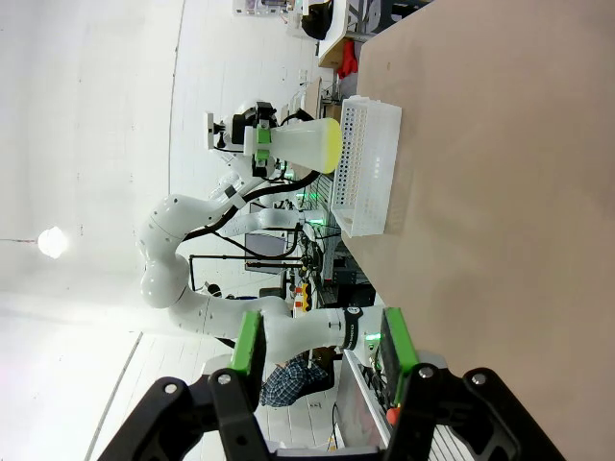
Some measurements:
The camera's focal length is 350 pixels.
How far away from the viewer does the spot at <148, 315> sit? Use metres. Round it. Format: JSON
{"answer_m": 3.9}

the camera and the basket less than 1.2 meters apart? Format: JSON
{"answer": true}

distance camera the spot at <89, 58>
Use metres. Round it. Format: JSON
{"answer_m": 3.3}

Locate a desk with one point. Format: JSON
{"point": [500, 192]}

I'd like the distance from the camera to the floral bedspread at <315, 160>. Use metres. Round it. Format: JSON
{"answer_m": null}

